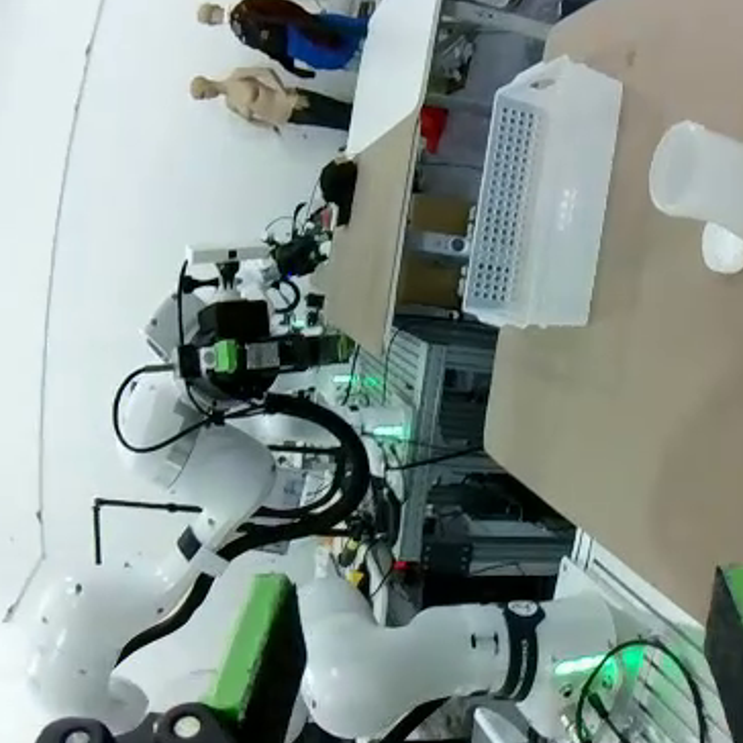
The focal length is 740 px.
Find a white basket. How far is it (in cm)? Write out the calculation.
Position in the image: (546, 290)
Edge pixels: (522, 325), (564, 59)
Size in the image = √((564 − 522)² + (325 − 59)²) = 269 px
True size ≈ 27.9 cm
Distance from the camera = focal length × true size ÷ size in the image = 740 × 27.9 ÷ 269 = 76.8 cm
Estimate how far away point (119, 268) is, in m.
3.699
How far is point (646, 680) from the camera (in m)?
0.811
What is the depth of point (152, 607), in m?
0.704
